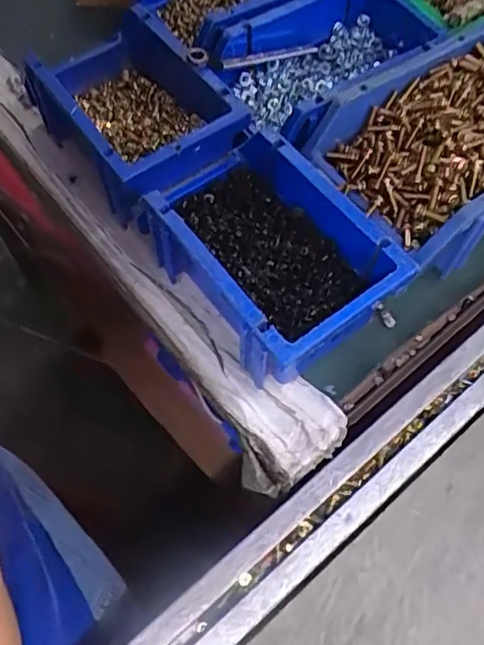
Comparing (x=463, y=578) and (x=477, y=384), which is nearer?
(x=463, y=578)

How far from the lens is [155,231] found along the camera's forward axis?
34.7cm

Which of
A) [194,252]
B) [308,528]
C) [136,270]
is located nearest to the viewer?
[194,252]

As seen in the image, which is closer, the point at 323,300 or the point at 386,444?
the point at 323,300

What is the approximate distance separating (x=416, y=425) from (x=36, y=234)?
2.280 ft

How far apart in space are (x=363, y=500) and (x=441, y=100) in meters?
0.267

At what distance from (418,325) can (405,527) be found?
0.417 feet

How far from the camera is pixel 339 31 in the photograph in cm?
46.0

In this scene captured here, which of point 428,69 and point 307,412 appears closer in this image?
point 307,412

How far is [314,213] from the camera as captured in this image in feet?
1.179

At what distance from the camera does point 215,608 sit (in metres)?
0.333

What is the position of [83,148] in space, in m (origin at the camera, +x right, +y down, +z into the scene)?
(-0.125, -0.137, 0.443)

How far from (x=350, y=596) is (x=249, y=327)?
0.564 feet

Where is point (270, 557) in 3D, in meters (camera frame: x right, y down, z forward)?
(0.018, 0.145, 0.350)

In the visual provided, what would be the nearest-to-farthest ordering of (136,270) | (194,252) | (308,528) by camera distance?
(194,252) < (308,528) < (136,270)

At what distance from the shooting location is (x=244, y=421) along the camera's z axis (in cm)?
35.0

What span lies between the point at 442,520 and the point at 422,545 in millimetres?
21

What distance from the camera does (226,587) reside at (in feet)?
1.100

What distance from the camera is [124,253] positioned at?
0.401 m

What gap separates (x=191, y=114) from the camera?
0.417 metres

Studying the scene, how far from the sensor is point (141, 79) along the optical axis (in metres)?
0.450

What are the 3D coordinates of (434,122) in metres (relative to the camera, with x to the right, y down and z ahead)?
(0.127, -0.132, 0.369)

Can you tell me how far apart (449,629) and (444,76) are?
0.349 metres
